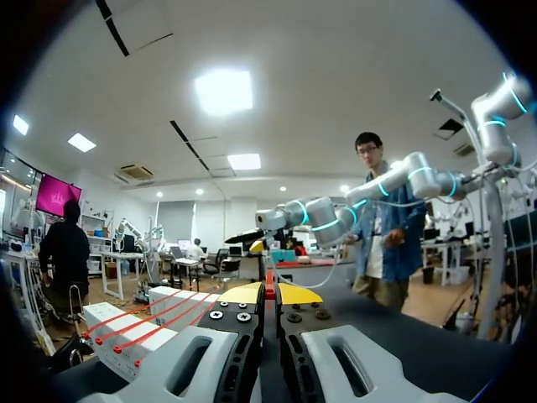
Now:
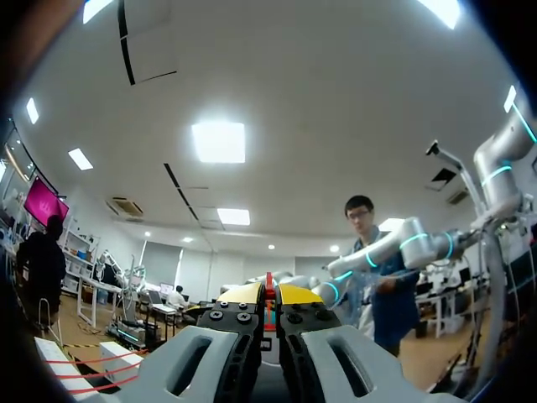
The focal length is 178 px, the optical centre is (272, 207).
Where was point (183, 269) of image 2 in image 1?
[198, 222]
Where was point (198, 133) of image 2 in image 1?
[202, 86]
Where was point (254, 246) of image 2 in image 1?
[266, 189]
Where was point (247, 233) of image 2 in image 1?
[259, 177]
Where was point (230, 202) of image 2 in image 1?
[240, 148]
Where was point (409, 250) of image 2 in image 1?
[416, 180]
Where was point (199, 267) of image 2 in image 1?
[213, 216]
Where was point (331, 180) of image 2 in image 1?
[338, 120]
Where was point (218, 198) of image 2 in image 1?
[228, 145]
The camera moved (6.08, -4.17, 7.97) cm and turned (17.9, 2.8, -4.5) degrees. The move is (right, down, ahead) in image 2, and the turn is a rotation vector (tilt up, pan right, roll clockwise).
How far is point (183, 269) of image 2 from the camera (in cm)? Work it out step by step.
In image 1: (198, 222)
Lens distortion: too large to triangulate
Depth by eye: about 488.0 cm
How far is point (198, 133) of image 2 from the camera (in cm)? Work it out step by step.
In image 1: (202, 86)
Lens distortion: too large to triangulate
Depth by eye: about 169.4 cm
